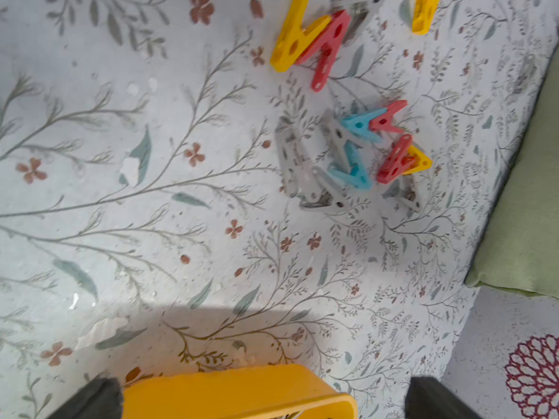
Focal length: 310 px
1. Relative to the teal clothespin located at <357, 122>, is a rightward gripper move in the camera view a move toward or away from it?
toward
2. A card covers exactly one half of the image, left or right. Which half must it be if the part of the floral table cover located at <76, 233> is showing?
right
